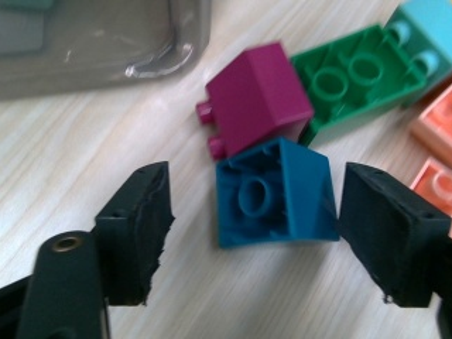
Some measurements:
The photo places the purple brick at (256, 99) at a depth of 10.4 cm.
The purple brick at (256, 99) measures 4.1 cm across.
